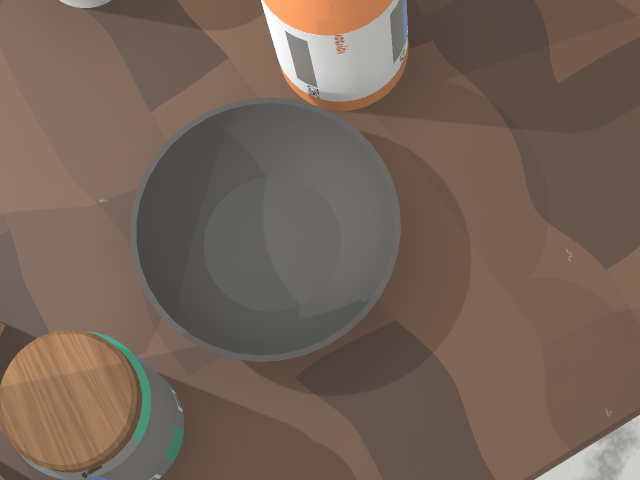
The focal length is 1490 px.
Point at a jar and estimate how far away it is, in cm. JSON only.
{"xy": [89, 409], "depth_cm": 61.9}
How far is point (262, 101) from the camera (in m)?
0.72
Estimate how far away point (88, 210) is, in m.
0.76
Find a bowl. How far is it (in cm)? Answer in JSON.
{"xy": [265, 229], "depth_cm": 74.5}
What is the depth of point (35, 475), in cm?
72.9
